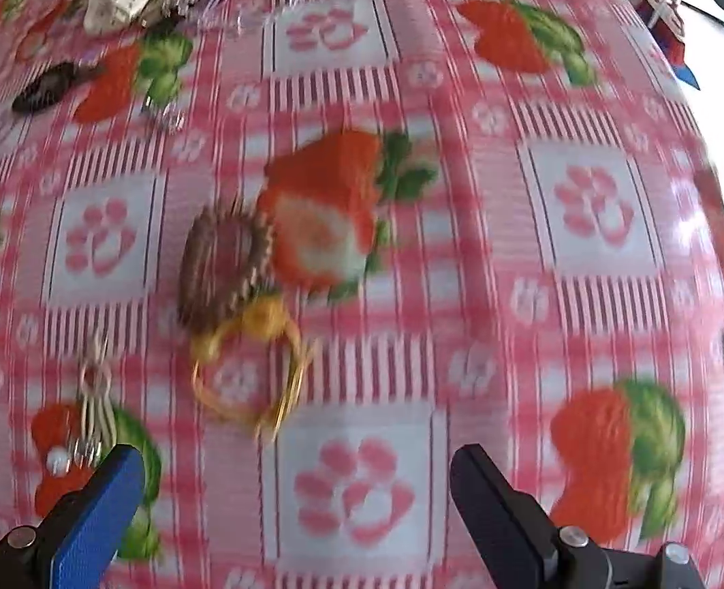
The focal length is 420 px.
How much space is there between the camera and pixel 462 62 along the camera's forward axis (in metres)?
0.21

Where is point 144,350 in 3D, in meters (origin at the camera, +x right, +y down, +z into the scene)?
(-0.098, 0.024, 0.172)

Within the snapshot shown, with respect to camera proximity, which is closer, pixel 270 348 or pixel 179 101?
pixel 270 348

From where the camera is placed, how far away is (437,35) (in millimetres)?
211

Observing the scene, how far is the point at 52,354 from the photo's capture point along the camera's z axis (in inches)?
6.77

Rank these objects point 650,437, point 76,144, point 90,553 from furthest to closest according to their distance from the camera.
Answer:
1. point 76,144
2. point 650,437
3. point 90,553

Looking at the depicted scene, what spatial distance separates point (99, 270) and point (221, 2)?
20.3 cm

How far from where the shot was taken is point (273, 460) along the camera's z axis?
0.520 ft

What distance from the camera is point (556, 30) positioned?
0.709ft

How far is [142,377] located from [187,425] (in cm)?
3.2

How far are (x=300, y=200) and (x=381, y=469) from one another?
0.399 ft

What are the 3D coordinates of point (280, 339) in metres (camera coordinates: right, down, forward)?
(-0.034, 0.019, 0.171)

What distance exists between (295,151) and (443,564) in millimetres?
197

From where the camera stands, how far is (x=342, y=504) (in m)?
0.15

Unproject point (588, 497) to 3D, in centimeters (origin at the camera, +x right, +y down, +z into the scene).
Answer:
(10.4, 8.5, 15.0)

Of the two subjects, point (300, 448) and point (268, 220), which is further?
point (268, 220)

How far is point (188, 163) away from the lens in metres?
0.20

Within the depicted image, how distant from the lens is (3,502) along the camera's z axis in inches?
5.91

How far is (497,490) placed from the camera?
0.08 m

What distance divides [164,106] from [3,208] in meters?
0.13

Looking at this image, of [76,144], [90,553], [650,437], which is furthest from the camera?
[76,144]

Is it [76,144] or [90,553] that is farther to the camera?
[76,144]
